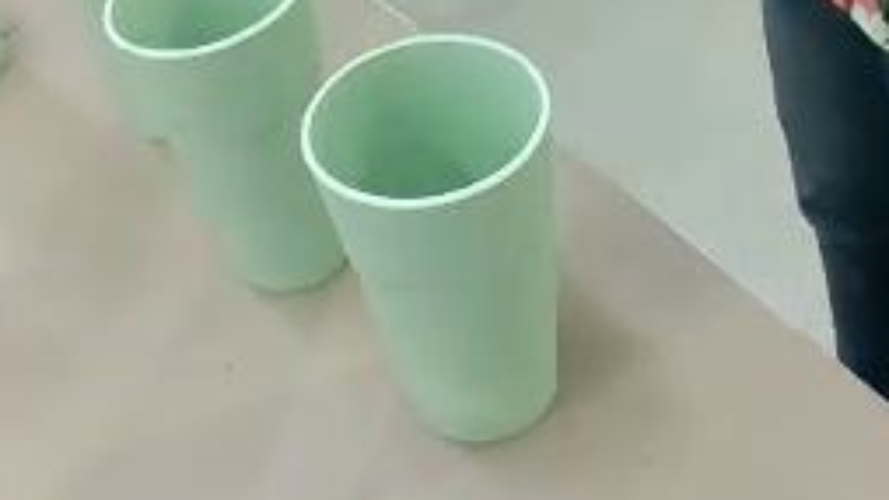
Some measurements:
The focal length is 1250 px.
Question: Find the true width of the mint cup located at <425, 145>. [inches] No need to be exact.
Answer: 3 inches

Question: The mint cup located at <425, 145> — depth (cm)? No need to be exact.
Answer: 49 centimeters

